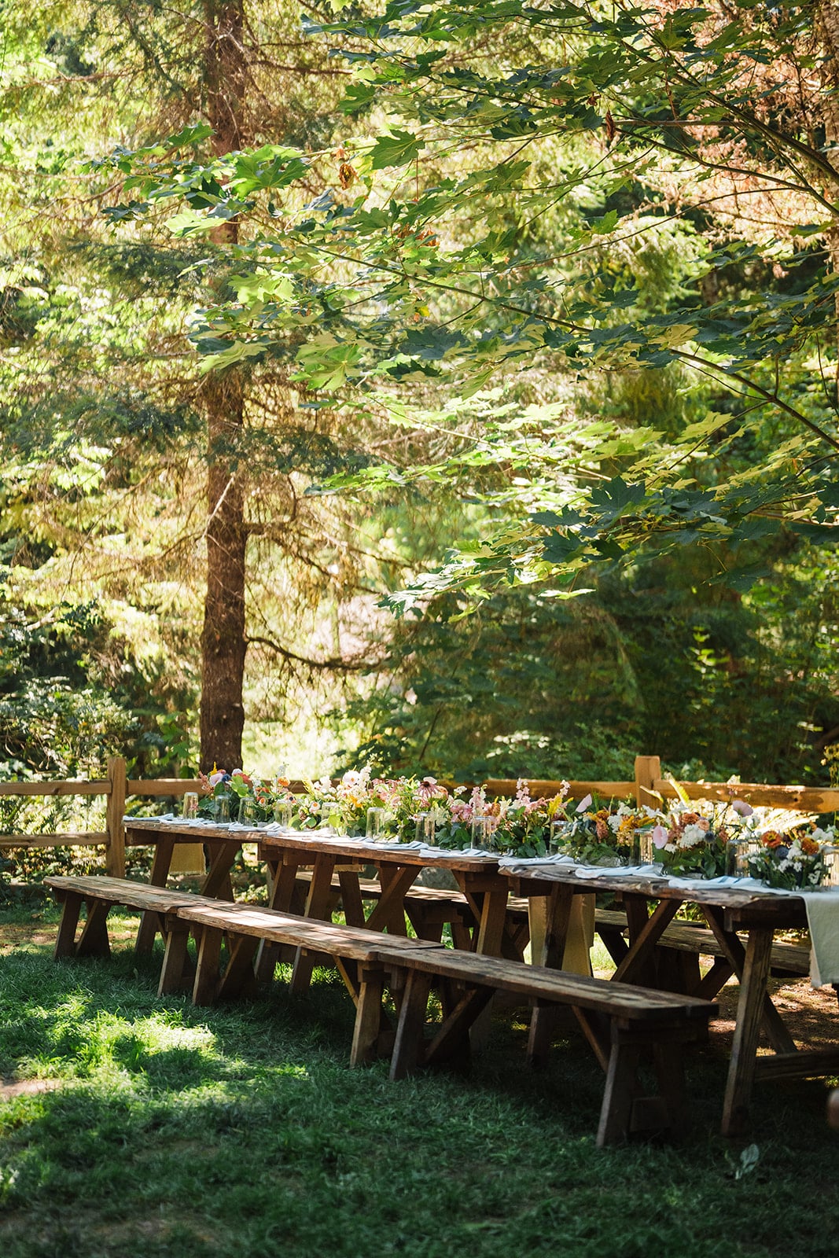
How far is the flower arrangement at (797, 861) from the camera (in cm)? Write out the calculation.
Edge pixels: (747, 857), (825, 857)
True size ≈ 30.0 cm
Size in pixels = 825 - 747 = 78 px
Focal length ≈ 1180 px
Distance = focal length · true size / size in pixels = 1180 · 30.0 / 78 = 453.8 cm
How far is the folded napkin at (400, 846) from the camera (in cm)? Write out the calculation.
Edge pixels: (367, 845), (424, 845)
True size ≈ 30.0 cm
Size in pixels = 424 - 367 = 57 px
Distance = focal length · true size / size in pixels = 1180 · 30.0 / 57 = 621.1 cm
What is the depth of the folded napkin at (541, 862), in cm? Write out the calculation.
Edge pixels: (498, 861), (574, 860)
True size ≈ 35.2 cm
Size in pixels = √((574 - 498)² + (861 - 860)²) = 76 px
Distance = focal length · true size / size in pixels = 1180 · 35.2 / 76 = 546.5 cm
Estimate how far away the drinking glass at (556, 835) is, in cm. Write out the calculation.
Edge pixels: (558, 819), (552, 855)
True size ≈ 17.9 cm
Size in pixels = √((558 - 552)² + (855 - 819)²) = 36 px
Distance = focal length · true size / size in pixels = 1180 · 17.9 / 36 = 586.7 cm
